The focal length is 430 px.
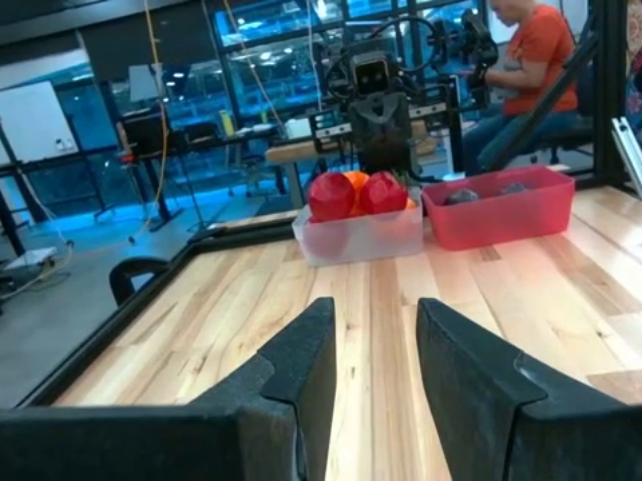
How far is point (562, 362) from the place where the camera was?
336mm

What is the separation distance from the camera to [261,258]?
71.4 centimetres

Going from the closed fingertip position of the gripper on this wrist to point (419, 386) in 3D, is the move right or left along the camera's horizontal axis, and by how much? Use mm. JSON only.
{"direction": "right", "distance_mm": 66}

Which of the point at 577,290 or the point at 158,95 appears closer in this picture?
the point at 577,290

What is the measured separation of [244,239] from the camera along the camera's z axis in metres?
0.80

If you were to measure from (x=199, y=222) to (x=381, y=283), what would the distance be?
3.27m

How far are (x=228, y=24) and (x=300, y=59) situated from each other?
630mm

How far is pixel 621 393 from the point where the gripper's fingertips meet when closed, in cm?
28.6

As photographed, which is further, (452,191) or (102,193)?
(102,193)

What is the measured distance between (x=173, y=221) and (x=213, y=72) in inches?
52.73

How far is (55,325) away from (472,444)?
10.313ft

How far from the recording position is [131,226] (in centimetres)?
408.3

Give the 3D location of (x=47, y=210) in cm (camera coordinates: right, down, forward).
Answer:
(-247.8, -27.1, 398.6)

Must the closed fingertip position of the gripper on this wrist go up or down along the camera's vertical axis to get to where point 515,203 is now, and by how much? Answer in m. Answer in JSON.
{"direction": "up", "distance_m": 0.067}

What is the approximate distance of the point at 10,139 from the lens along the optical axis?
349.1 centimetres

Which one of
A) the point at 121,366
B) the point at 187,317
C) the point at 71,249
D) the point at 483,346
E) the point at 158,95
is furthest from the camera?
the point at 71,249

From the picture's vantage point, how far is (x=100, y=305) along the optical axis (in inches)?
111.95

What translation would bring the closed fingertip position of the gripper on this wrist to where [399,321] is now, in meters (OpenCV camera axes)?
(0.067, 0.064, 0.336)

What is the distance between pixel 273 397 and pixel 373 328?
395 millimetres

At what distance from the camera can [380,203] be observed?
1.918 feet

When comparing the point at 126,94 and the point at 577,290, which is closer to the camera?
the point at 577,290

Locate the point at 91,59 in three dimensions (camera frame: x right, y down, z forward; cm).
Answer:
(-191.2, -151.0, 366.6)

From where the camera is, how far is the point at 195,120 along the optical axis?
3.73m

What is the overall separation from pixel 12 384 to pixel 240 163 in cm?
220.1

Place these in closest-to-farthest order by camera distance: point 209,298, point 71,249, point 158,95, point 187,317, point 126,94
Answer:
point 187,317
point 209,298
point 158,95
point 126,94
point 71,249

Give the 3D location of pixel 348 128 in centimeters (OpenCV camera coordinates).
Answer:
(3.7, -14.9, 58.1)

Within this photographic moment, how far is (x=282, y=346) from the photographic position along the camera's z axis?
0.08 meters
